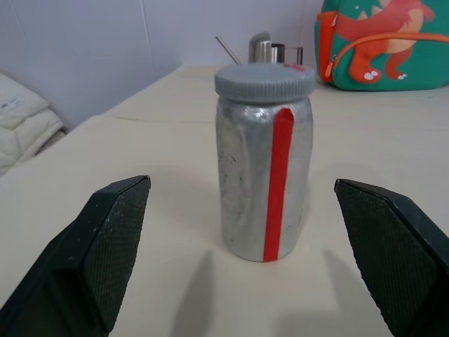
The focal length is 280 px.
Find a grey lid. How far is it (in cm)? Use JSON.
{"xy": [256, 83], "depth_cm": 11.3}
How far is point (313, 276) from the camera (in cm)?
15.1
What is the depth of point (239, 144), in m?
0.12
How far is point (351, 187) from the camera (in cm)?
9.4
